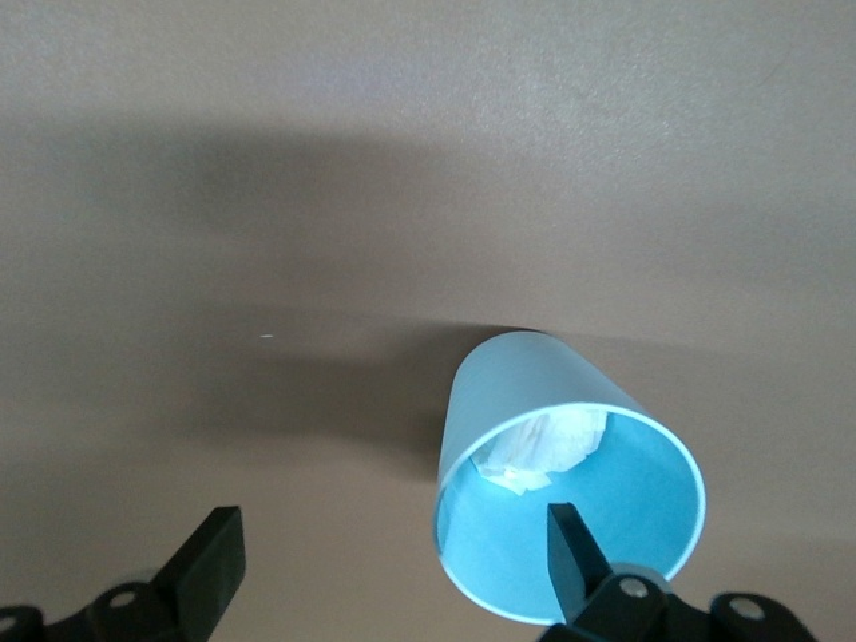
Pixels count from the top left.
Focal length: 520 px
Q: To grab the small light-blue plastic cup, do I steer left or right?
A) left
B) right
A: B) right
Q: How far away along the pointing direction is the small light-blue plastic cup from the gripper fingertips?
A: 0.3 in
